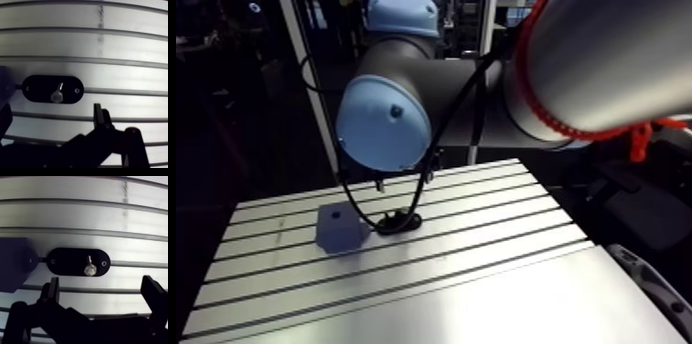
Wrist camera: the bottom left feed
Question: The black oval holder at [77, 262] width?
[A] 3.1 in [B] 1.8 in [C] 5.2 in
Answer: B

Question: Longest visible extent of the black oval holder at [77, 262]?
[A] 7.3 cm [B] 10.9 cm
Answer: B

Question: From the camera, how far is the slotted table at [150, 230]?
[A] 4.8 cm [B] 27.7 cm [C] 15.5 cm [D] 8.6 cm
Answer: B

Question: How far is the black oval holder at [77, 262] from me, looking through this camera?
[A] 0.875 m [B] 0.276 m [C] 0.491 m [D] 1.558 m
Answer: B

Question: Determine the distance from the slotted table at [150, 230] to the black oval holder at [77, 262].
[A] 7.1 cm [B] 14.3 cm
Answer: B

